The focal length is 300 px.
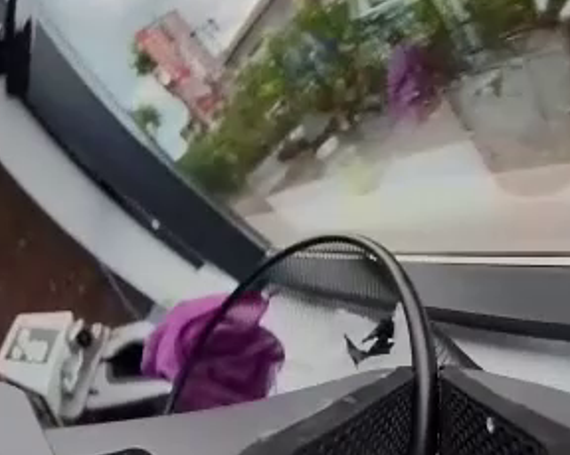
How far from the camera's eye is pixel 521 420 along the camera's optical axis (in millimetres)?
50

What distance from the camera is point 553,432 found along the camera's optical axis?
4.1 cm

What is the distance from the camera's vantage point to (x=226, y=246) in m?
0.81

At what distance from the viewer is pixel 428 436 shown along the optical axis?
0.281ft

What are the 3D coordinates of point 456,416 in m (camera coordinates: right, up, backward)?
(0.051, -0.065, -0.078)

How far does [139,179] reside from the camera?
719 mm

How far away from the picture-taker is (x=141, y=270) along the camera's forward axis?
138.7cm

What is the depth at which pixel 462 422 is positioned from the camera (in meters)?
0.07

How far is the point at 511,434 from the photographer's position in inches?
1.99
